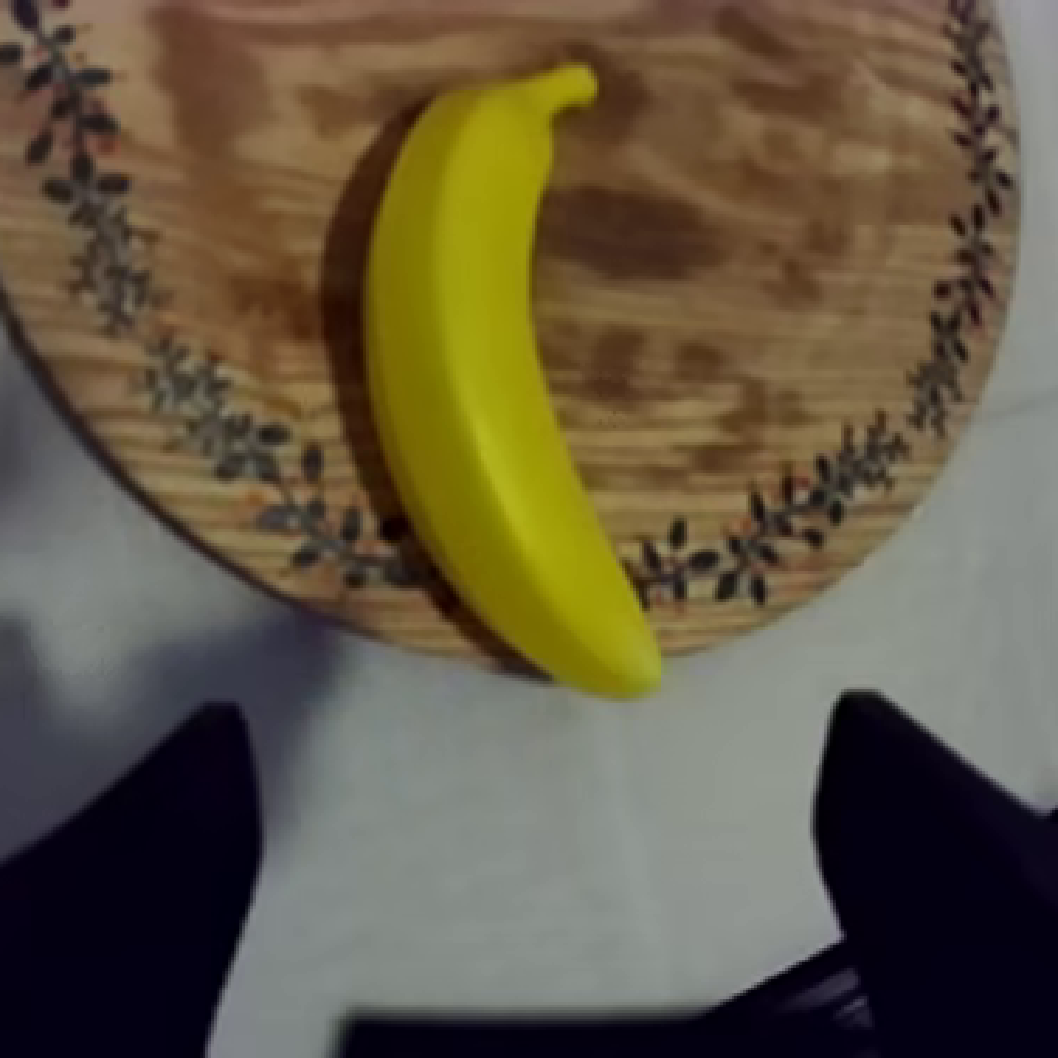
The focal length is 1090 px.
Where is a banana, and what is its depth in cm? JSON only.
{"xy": [502, 516], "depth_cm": 22.4}
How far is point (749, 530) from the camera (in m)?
0.290
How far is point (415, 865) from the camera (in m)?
0.270
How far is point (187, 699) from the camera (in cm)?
24.6
